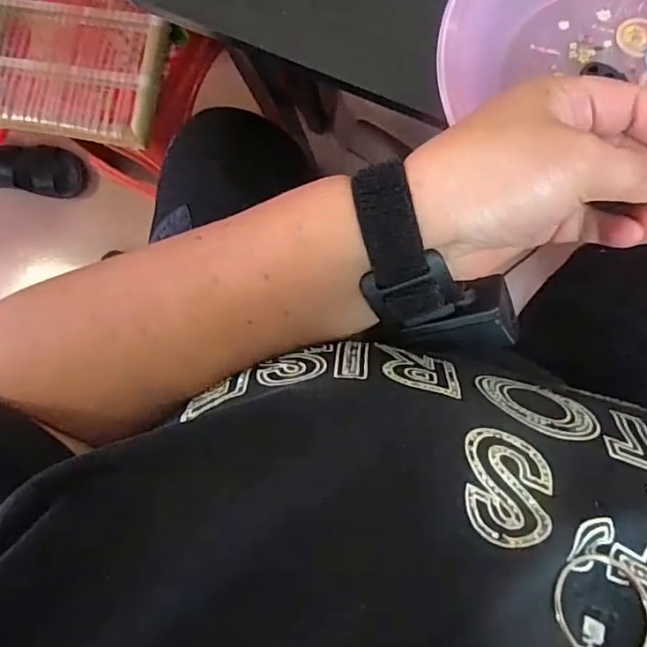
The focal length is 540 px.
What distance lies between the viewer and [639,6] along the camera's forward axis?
11.58 inches

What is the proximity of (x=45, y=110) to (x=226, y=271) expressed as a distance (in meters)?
0.572

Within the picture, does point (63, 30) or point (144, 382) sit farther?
point (63, 30)

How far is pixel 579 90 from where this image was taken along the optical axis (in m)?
0.211

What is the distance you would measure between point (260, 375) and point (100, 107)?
55.5 centimetres

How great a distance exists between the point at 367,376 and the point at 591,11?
0.864 ft

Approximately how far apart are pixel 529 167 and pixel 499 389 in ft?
0.292

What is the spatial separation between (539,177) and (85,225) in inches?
45.09

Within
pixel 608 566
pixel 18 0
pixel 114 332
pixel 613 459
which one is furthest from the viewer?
pixel 18 0

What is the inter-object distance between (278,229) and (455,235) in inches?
2.73

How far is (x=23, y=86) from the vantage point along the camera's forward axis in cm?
63.8

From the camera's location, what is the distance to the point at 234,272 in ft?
0.704

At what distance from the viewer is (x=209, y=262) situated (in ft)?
0.713

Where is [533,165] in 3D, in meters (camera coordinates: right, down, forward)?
(0.076, -0.058, 0.187)

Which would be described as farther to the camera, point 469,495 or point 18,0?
point 18,0

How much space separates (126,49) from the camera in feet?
2.090

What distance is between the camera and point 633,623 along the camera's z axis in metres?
0.161

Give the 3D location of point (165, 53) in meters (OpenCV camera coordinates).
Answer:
(-0.195, -0.334, 0.639)

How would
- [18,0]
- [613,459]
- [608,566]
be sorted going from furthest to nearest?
1. [18,0]
2. [613,459]
3. [608,566]

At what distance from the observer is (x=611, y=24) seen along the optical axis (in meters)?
0.296

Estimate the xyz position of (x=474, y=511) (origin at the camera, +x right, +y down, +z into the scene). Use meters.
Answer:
(0.047, 0.057, 0.169)

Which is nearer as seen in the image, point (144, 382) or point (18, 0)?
point (144, 382)

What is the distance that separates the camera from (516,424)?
0.654 feet
